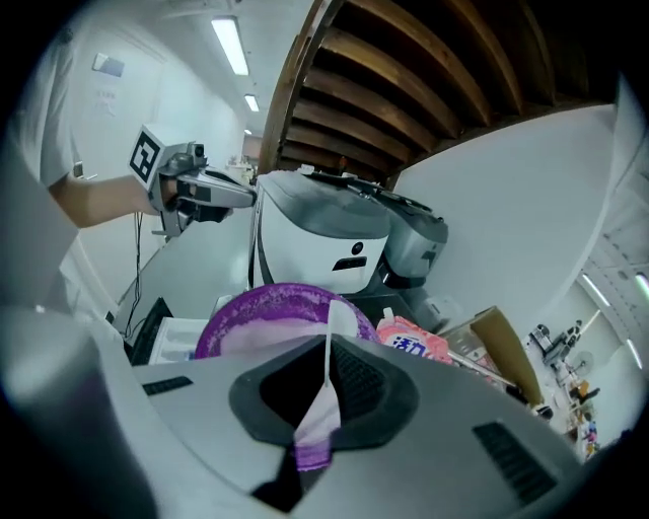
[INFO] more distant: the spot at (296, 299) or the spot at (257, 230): the spot at (257, 230)
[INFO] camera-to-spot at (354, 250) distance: 530 mm
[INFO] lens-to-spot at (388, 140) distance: 1116 mm
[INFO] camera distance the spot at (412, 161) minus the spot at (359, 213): 786 mm
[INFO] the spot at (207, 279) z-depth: 1176 mm
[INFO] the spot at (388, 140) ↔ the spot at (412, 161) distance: 330 mm
